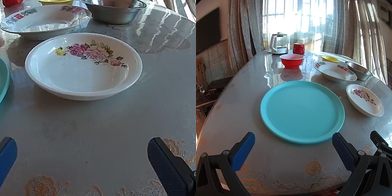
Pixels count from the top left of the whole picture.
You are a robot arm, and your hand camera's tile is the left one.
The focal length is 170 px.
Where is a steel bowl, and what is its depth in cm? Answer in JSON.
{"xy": [112, 8], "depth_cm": 33.9}
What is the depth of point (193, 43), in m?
0.336
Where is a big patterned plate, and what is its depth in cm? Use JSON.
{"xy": [46, 20], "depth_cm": 38.5}
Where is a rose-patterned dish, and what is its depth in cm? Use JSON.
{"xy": [83, 67], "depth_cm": 23.4}
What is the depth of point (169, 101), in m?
0.194
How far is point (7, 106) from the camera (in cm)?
18.6
